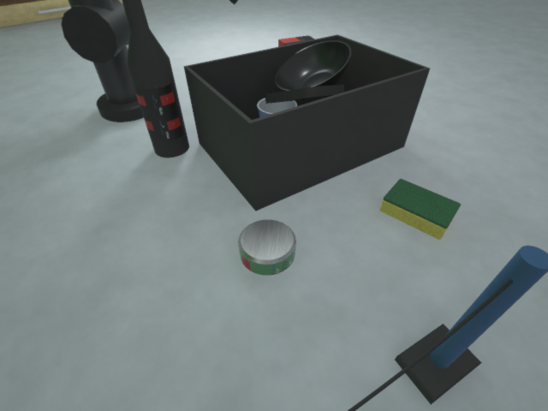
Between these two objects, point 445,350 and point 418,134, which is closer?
point 445,350

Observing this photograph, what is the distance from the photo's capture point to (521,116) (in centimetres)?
78.7

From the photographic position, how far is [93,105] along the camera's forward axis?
844mm

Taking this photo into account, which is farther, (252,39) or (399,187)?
(252,39)

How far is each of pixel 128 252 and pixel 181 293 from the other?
0.121 meters

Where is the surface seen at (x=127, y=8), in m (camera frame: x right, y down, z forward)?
(-0.235, -0.314, 0.494)

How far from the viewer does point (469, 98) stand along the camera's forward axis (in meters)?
0.860

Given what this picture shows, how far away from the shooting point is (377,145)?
626 millimetres

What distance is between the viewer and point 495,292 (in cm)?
23.5

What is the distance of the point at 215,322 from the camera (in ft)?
1.297

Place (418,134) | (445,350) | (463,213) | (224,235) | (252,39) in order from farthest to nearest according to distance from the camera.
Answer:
1. (252,39)
2. (418,134)
3. (463,213)
4. (224,235)
5. (445,350)

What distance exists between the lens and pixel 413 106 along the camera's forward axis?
613 mm

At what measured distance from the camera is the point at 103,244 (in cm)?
49.0

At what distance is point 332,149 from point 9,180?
63.2 centimetres

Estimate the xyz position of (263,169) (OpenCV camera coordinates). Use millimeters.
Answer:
(-17, -58, 491)

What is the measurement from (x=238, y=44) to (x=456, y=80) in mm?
796

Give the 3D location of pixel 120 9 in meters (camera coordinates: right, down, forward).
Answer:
(-0.344, -0.437, 0.690)

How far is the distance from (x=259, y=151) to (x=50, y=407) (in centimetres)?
39.0

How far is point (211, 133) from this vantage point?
59.0 centimetres

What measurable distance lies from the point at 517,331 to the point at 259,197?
39.6cm

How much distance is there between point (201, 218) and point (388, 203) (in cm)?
31.7

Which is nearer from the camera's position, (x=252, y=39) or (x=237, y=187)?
(x=237, y=187)

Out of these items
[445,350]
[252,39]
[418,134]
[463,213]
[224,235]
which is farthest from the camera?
[252,39]
